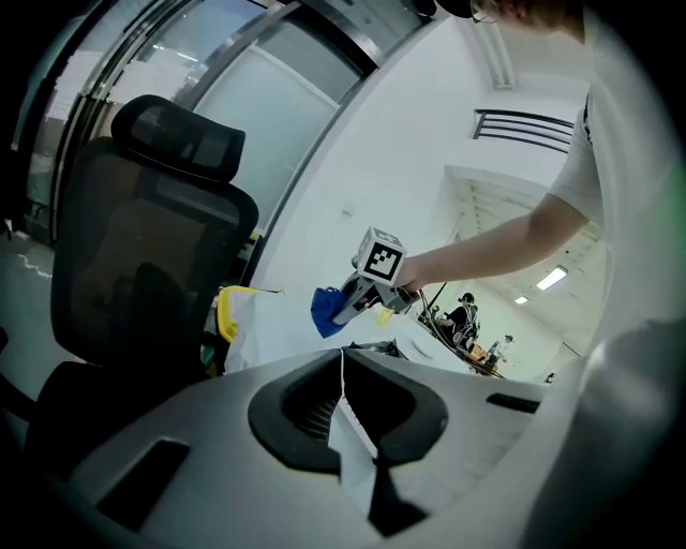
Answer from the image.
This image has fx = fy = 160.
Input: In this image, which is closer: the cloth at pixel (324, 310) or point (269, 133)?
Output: cloth at pixel (324, 310)
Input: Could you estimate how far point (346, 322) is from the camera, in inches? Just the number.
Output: 12.5
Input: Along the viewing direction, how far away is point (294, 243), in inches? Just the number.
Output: 41.7
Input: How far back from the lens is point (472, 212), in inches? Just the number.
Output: 86.9
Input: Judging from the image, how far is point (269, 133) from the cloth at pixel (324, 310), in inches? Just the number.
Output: 51.8
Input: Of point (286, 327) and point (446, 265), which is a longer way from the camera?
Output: point (286, 327)
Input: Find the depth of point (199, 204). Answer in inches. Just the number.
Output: 11.2
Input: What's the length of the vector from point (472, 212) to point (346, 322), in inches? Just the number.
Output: 122.7
